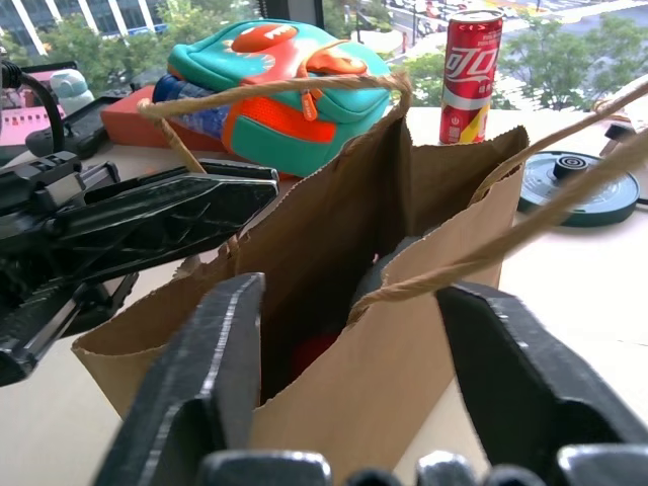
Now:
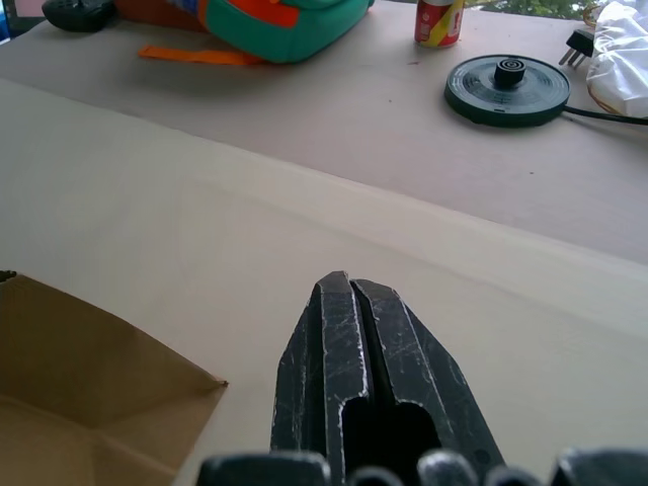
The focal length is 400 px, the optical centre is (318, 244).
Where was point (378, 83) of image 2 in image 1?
hidden
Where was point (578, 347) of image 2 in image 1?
out of view
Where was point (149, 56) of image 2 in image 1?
hidden
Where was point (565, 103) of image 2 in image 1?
[639, 196]
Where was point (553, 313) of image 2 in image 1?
out of view
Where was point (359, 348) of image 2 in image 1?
on the gripper
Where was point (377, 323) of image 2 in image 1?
on the gripper
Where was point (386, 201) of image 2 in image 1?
hidden
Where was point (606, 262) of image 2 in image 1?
out of view
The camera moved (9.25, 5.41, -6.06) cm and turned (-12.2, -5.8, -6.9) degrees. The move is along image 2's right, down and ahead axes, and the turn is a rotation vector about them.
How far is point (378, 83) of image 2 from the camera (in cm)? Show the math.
Same point in image 1: hidden, so can't triangulate
Estimated depth ≈ 42.4 cm
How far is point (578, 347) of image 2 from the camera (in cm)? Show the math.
Same point in image 1: out of view, so can't triangulate
Estimated depth ≈ 22.6 cm
